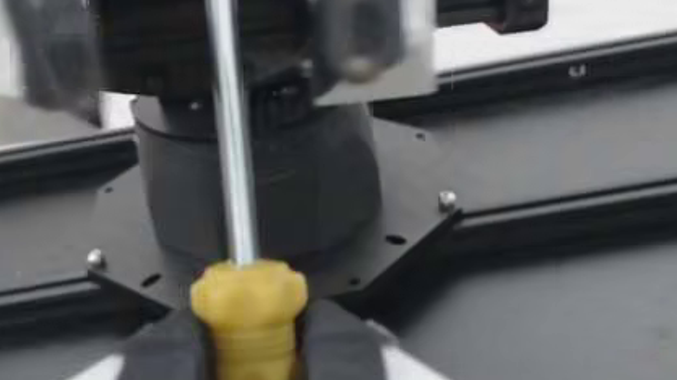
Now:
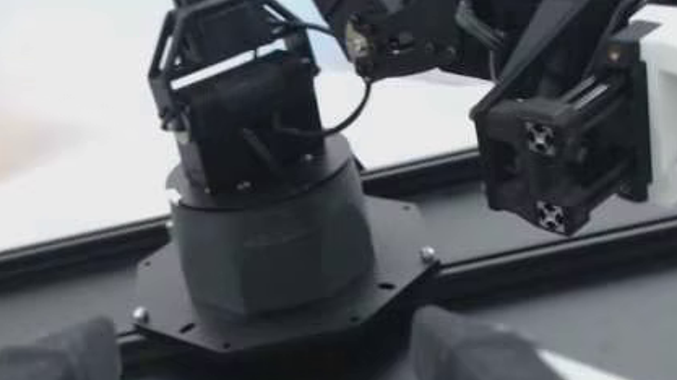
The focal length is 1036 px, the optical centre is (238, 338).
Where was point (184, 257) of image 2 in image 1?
[150, 193]
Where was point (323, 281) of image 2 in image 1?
[319, 230]
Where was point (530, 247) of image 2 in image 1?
[571, 196]
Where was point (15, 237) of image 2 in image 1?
out of view
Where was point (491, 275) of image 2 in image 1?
[522, 229]
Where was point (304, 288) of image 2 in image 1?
[295, 238]
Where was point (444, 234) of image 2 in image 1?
[464, 169]
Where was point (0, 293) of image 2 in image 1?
out of view
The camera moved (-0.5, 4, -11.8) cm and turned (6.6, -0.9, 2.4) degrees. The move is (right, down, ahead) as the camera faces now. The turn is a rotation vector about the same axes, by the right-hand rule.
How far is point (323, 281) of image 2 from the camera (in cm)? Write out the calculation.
In image 1: (319, 230)
Lens distortion: small
Without the rotation = (319, 230) rotated by (-6.6, 0.9, -2.4) degrees = (333, 346)
Parallax in y = 346 - 281 = 65 px
Pixels from centre = 346 - 338 = 8 px
Depth = (focal length · move down - pixels from centre · move ahead) / parallax = (1036 · 4 - 8 · (-11.8)) / 65 = (4144 - (-94.4)) / 65 = 4238.4 / 65 = 65.2 cm
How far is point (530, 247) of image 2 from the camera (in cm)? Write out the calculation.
In image 1: (571, 196)
Lens distortion: small
Without the rotation = (571, 196) rotated by (-6.6, 0.9, -2.4) degrees = (582, 302)
Parallax in y = 302 - 247 = 55 px
Pixels from centre = 302 - 338 = -36 px
Depth = (focal length · move down - pixels from centre · move ahead) / parallax = (1036 · 4 - (-36) · (-11.8)) / 55 = (4144 - 424.8) / 55 = 3719.2 / 55 = 67.6 cm
